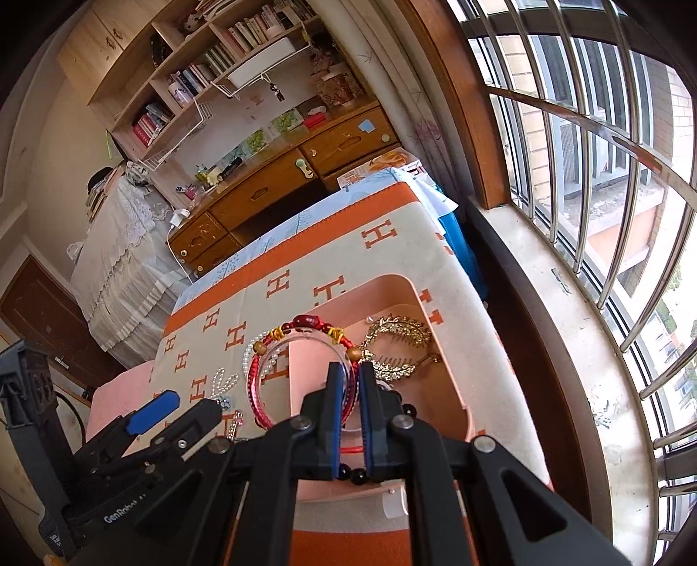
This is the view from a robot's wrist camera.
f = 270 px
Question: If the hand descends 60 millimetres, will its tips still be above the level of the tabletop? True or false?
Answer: true

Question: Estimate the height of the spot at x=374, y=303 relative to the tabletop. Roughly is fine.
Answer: It's 17 millimetres up.

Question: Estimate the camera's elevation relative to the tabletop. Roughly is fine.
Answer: The camera is at 212 millimetres.

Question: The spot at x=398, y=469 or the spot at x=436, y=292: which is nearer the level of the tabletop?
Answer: The spot at x=436, y=292 is lower.

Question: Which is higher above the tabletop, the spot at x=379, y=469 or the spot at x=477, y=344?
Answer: The spot at x=379, y=469 is higher.

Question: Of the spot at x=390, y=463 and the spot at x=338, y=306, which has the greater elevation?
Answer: It's the spot at x=390, y=463.

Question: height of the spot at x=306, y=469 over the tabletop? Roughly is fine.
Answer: It's 151 millimetres up.

